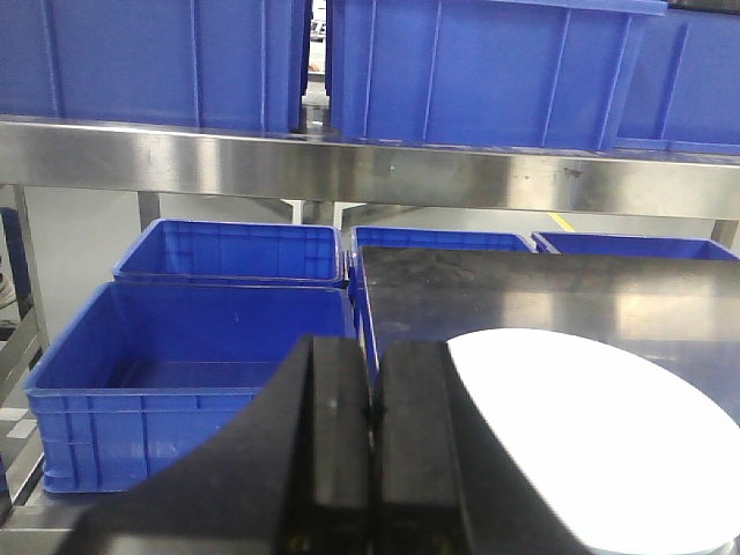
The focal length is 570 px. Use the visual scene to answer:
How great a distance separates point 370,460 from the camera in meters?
0.086

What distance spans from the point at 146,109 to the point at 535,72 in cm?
41.0

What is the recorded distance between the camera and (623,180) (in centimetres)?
62.0

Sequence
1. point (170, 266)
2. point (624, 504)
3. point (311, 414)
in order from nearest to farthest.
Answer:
point (311, 414) < point (624, 504) < point (170, 266)

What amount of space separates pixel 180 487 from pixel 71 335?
812mm

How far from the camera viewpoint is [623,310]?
1.575 feet

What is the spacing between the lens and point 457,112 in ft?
2.022

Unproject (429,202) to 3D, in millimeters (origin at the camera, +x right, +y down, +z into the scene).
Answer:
(74, -51, 601)

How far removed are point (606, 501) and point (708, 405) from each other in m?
0.105

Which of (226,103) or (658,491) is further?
(226,103)

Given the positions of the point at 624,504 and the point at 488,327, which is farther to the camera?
the point at 488,327

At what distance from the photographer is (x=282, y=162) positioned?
570mm

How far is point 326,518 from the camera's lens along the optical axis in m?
0.077

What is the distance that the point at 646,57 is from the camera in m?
0.703

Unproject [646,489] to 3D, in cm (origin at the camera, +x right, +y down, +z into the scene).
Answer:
(14.4, 12.0, 29.0)

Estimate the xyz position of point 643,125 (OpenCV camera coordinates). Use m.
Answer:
(0.359, -0.160, 0.729)

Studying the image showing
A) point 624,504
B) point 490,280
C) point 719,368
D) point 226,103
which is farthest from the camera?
point 226,103

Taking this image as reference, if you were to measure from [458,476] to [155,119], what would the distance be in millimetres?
573

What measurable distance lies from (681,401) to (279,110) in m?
0.440

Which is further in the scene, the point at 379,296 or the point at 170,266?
the point at 170,266

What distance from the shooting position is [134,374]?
0.934m

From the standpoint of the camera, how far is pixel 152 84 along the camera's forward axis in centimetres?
56.8

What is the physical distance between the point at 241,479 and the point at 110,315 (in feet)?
3.014
